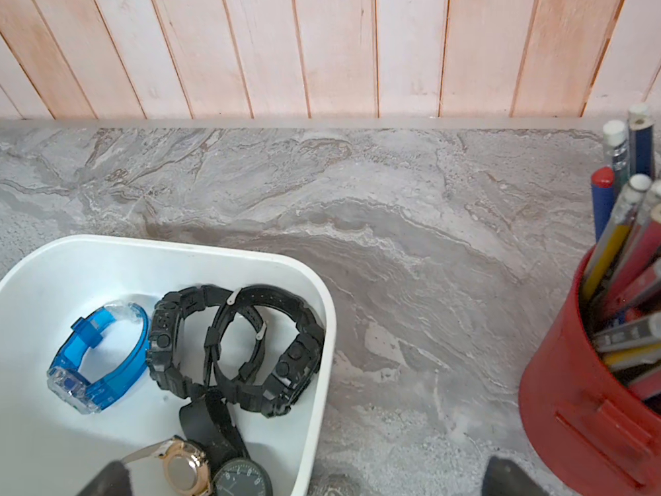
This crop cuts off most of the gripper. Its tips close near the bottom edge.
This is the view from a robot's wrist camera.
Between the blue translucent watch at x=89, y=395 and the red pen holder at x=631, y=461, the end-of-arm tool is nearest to the red pen holder.
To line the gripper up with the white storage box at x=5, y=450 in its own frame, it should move 203mm left and 160mm down.
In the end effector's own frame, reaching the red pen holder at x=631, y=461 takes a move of 133mm right, 75mm down and 65mm forward.
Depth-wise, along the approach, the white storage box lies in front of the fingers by 137mm.
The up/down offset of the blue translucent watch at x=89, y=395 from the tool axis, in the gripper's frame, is 134mm down.
